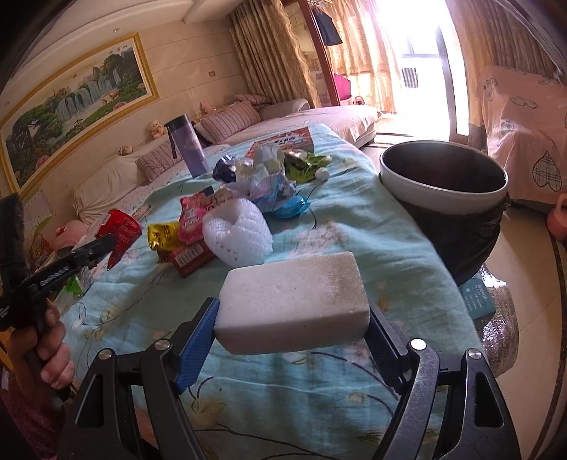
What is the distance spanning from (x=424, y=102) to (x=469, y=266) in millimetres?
3427

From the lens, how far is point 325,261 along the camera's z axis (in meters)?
0.120

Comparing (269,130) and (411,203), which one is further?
(269,130)

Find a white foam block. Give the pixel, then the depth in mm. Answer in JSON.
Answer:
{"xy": [294, 299], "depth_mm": 102}

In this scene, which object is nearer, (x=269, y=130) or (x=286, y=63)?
(x=269, y=130)

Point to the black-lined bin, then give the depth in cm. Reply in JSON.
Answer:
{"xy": [443, 184], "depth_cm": 31.2}

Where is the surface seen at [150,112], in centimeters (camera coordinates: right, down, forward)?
(-155.2, -146.9, 177.0)

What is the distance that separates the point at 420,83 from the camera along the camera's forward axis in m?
2.105

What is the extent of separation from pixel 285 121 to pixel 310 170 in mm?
1681

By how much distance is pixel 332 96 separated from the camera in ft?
6.875

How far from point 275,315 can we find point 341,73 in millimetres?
4071

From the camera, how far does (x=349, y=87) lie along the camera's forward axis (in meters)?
2.812

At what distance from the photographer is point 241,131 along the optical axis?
2.094 m

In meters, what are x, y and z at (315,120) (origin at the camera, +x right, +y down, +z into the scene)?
(0.192, -0.863, 1.366)

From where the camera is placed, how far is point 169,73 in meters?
1.705

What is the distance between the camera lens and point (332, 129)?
1.301 metres

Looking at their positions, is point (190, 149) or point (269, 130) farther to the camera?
point (269, 130)

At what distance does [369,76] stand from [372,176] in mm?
3652

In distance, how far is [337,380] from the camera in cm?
11.5
